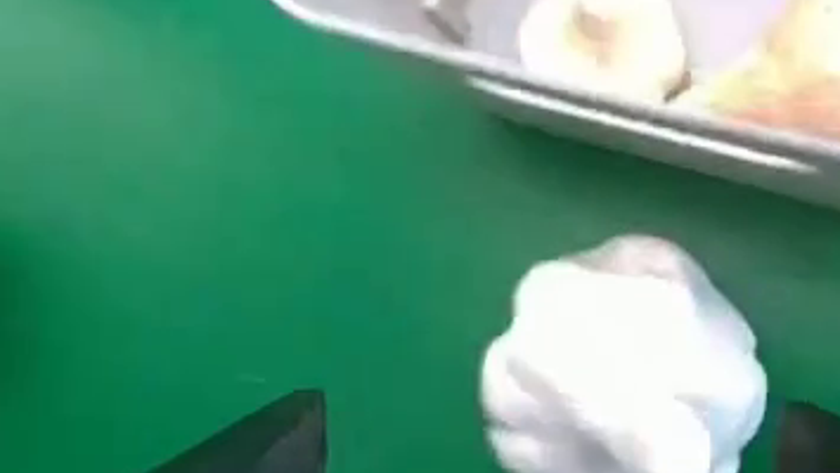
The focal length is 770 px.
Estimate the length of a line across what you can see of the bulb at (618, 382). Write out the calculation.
True span: about 5.5 cm
Endpoints: (488, 426), (753, 338)
Apparent span = sqrt((753 - 488)^2 + (426 - 338)^2) = 279 px
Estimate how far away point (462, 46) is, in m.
0.189
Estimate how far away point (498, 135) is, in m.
0.194
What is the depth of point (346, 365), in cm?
20.6
